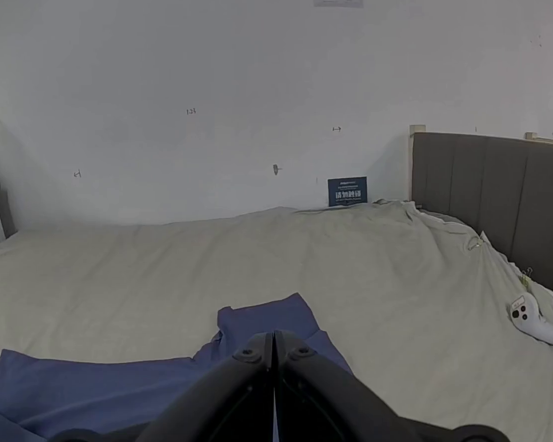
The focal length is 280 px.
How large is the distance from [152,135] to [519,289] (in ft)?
4.426

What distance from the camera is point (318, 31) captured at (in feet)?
3.315

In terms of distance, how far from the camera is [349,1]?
3.160ft

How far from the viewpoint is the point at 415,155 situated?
3.418ft

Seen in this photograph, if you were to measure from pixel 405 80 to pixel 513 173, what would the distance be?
2.530 ft

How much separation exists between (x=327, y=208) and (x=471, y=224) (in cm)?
56.7

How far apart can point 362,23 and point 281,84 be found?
46.8cm

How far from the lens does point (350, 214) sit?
1.020 m

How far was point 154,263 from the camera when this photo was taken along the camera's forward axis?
75.7 centimetres

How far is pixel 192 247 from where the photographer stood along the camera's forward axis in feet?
2.801

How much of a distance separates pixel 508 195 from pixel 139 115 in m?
1.351

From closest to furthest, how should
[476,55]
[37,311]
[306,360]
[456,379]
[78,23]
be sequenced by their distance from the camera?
[306,360] < [456,379] < [37,311] < [78,23] < [476,55]

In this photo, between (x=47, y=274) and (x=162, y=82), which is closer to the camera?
(x=47, y=274)

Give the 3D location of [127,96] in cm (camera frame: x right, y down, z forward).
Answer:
(-66.5, -54.9, 106.7)

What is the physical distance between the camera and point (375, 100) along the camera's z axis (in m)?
1.103

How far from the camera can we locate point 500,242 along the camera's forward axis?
1.826 ft

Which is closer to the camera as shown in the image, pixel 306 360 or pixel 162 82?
pixel 306 360

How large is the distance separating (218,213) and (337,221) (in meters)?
0.540

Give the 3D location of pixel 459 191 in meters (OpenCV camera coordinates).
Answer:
(0.557, -0.085, 0.745)

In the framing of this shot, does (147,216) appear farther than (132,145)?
Yes

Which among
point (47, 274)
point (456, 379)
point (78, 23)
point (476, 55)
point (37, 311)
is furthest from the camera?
point (476, 55)

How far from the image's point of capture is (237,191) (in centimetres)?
120.9

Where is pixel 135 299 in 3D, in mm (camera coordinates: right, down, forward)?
(-319, 179, 577)
